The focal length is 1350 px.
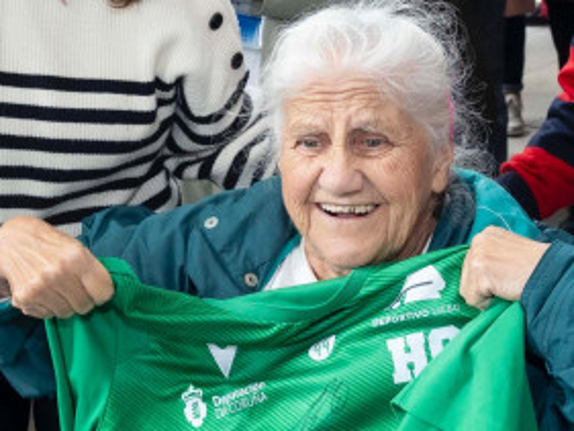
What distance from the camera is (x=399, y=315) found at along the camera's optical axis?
1.83 m

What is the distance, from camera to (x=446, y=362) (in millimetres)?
1707

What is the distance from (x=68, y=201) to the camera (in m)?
2.15

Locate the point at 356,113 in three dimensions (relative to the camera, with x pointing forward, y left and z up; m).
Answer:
(1.95, -0.10, 0.15)

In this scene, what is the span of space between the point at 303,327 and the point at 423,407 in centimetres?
22

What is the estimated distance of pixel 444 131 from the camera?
202 cm

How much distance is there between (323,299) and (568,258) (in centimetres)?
35

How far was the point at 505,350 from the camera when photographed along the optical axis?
1.66 m

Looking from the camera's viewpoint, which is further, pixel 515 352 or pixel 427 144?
pixel 427 144

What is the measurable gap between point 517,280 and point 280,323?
0.34 m

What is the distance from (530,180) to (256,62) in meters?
1.14

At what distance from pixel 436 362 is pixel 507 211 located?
1.15 feet

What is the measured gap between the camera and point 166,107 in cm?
219

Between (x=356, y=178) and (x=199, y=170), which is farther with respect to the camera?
(x=199, y=170)

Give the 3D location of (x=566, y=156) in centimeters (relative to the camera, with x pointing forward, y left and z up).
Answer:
(231, -47, 10)

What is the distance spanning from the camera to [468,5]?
4.19 metres

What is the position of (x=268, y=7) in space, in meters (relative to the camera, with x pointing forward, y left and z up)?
(3.15, 0.04, 0.49)

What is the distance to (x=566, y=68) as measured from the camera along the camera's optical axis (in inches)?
93.6

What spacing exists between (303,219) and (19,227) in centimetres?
43

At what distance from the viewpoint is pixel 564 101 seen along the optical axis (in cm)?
233
